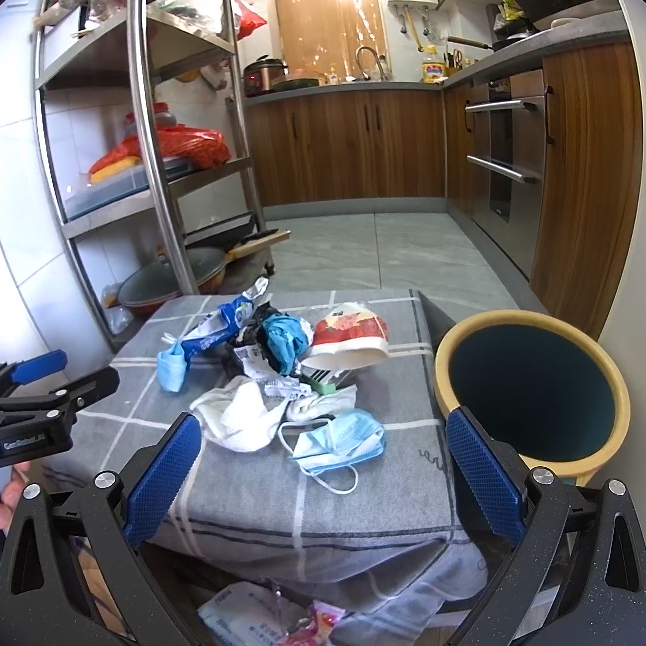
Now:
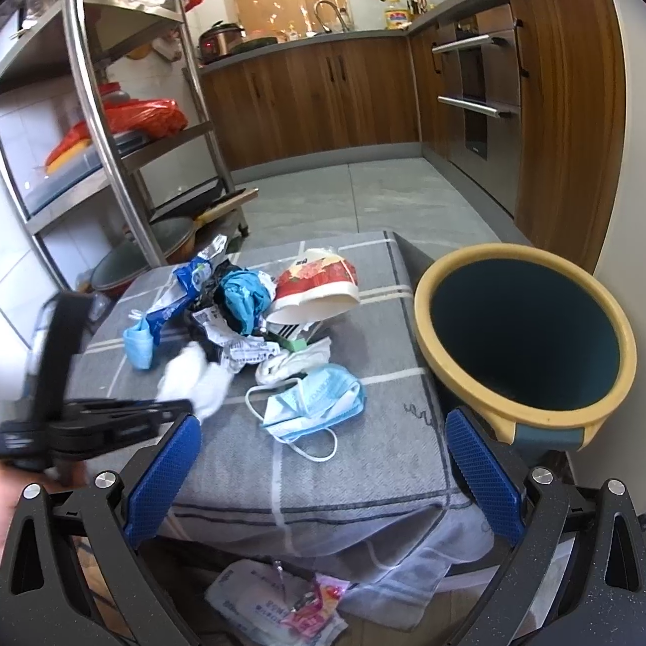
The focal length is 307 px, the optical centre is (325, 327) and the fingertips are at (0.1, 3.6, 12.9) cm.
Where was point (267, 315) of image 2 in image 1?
[302, 359]
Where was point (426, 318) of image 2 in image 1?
[445, 375]
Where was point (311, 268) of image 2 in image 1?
[346, 320]
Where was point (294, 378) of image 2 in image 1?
[323, 419]
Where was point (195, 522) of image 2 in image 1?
[213, 540]
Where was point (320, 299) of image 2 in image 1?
[354, 351]
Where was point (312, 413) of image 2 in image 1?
[339, 451]
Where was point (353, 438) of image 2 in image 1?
[372, 475]
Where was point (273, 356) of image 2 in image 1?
[304, 397]
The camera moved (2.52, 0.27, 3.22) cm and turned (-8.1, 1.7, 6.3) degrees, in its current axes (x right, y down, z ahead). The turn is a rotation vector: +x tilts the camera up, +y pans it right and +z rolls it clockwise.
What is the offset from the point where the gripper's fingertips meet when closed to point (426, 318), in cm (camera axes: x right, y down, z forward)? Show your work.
Same point in image 1: (445, 375)
Lens distortion: too large to triangulate
Depth ~ 27.7 cm
Right of the camera ~ 9.5 cm
Down from the camera ~ -0.9 cm
Offset = (right, down, depth) - fingertips = (9.5, -0.9, 27.7) - (0.1, 3.6, 12.9) = (9.4, -4.5, 14.8) cm
Between the fingers? no
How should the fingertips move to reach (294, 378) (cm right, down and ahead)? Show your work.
Same point in image 1: (323, 419)
Lens distortion: small
Without the rotation = (323, 419) rotated by (8.1, -1.7, -6.3) degrees = (322, 374)
Parallax in x = 322 - 294 = 28 px
Pixels from centre = 322 - 325 = -3 px
Depth = (focal length * move right - pixels from centre * move ahead) / parallax = (307 * 2.52 - (-3) * 3.22) / 28 = (773.64 - (-9.66)) / 28 = 783.3 / 28 = 28.0 cm
Right of the camera = (x - centre x) * depth / focal length = (294 - 325) * 28.0 / 307 = -2.8 cm
Down from the camera = (y - centre y) * depth / focal length = (378 - 327) * 28.0 / 307 = 4.7 cm
Offset = (right, down, depth) - fingertips = (-2.8, 4.7, 28.0) - (0.1, 3.6, 12.9) = (-2.9, 1.1, 15.1) cm
Between the fingers? no
